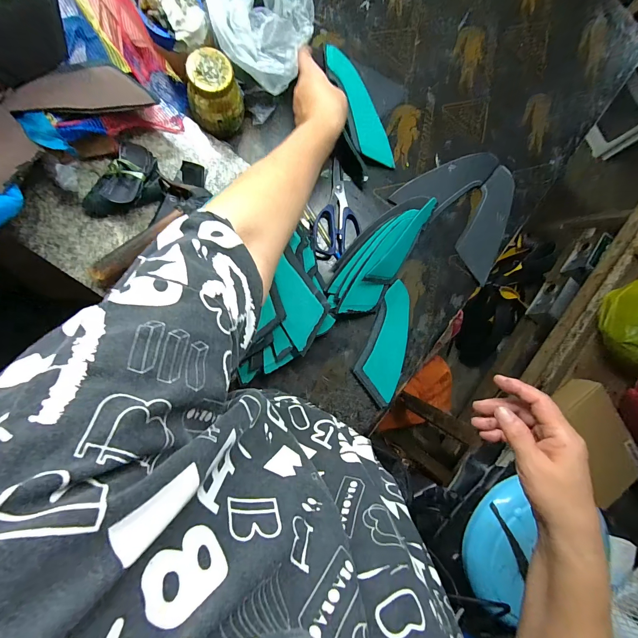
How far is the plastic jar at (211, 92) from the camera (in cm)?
41.8
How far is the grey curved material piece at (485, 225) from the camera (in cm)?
53.0
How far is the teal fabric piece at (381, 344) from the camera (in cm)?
49.0
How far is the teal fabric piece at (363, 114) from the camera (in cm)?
48.5
